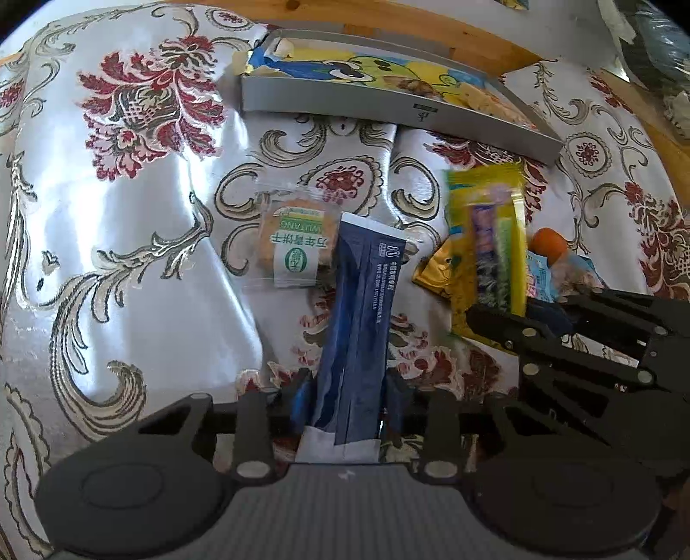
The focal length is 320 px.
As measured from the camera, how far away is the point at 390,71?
0.37m

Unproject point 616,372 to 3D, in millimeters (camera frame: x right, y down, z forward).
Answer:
(106, 29, 91)

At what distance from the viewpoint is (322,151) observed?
0.869 ft

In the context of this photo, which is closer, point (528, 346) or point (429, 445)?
point (429, 445)

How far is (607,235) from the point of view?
0.27 metres

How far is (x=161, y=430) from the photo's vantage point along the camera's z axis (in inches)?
2.90

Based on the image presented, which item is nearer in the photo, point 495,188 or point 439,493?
point 439,493

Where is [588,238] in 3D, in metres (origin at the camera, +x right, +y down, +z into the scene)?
(0.275, -0.069, 0.285)

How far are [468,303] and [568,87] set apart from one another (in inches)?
17.88

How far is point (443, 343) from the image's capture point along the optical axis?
0.632 feet

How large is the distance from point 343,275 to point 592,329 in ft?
0.47

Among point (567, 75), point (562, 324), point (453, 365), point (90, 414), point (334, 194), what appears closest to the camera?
point (90, 414)

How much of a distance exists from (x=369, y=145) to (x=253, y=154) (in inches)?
4.02

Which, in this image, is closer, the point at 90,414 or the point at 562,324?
the point at 90,414

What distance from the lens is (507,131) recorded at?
0.27m

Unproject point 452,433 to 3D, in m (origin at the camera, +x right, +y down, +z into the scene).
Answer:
(0.026, 0.033, 0.071)

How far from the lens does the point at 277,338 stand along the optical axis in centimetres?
17.5

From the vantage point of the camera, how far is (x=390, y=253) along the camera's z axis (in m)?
0.18

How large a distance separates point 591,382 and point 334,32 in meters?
0.53

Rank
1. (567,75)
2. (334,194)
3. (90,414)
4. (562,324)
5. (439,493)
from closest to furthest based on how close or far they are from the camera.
(439,493) < (90,414) < (562,324) < (334,194) < (567,75)

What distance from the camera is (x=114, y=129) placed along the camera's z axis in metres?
0.17

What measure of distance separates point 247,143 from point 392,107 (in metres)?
0.14

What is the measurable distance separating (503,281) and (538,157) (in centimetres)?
24.2
